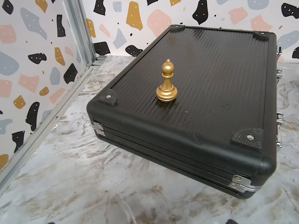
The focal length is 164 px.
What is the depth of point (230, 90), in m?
0.20
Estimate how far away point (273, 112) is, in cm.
16.8
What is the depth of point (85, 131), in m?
0.26
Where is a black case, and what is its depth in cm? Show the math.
Location: (189, 98)
Opposite edges: (130, 62), (280, 126)
Span in the image = √((280 − 130)² + (126 − 62)²) = 163 px
Real span ≈ 20.5 cm
Distance from the camera = focal length × real span ÷ span in the image = 164 × 20.5 ÷ 163 = 20.6 cm
